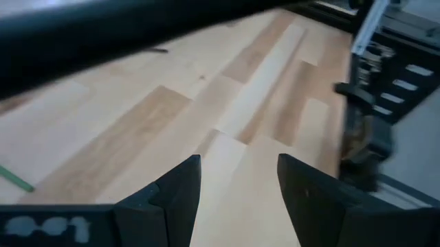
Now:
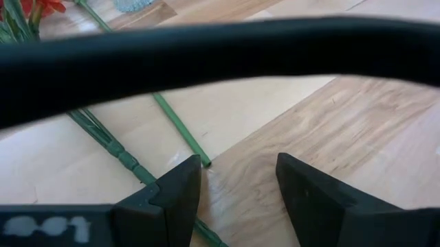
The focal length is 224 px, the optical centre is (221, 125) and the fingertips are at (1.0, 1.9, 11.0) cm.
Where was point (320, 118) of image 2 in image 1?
[107, 146]
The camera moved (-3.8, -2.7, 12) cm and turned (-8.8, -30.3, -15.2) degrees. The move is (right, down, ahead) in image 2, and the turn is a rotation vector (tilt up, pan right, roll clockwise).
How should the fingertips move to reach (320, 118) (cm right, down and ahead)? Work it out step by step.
Match in image 1: (107, 146)
Lens distortion: small
Without the rotation = (107, 146) rotated by (8.8, 30.3, 15.2) degrees = (236, 98)
Parallax in x = 236 - 320 = -84 px
Pixels from centre = 236 - 221 = 15 px
Depth = (focal length * move right - pixels from centre * move ahead) / parallax = (224 * (-3.8) - 15 * 12) / (-84) = (-851.2 - 180) / (-84) = -1031.2 / (-84) = 12.3 cm
Right of the camera = (x - centre x) * depth / focal length = (320 - 221) * 12.3 / 224 = 5.4 cm
Down from the camera = (y - centre y) * depth / focal length = (118 - 125) * 12.3 / 224 = -0.4 cm
Offset = (right, down, depth) - fingertips = (5.4, -0.4, 12.3) - (1.0, 1.9, 11.0) = (4.4, -2.3, 1.3) cm
Between the fingers? no
